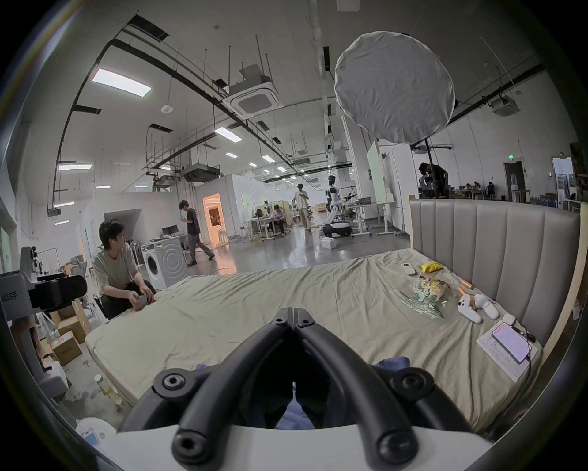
> How far into the scene is the point at column 150, row 215, counting from the camera? I need it in feet. No need to be exact. Leave out the unit.
19
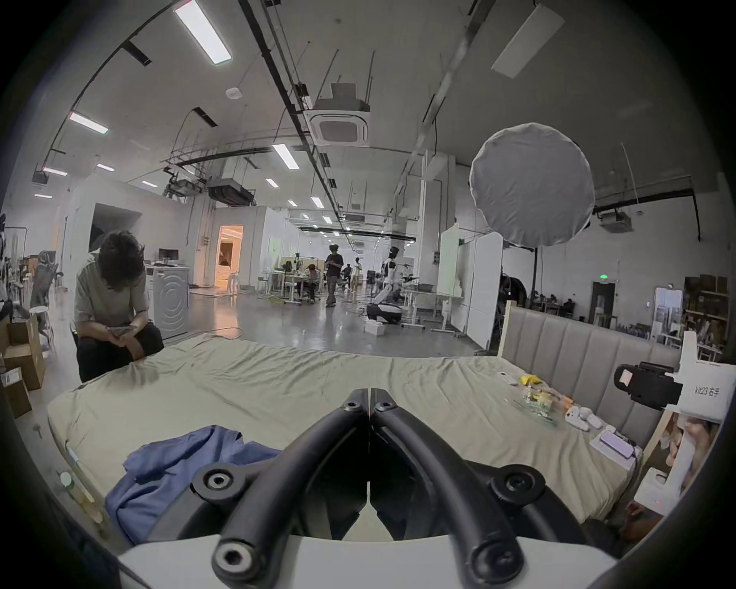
> How far into the scene is the point at column 238, row 392, counting from the camera? I need it in feet. No need to be exact. Leave out the unit.
2
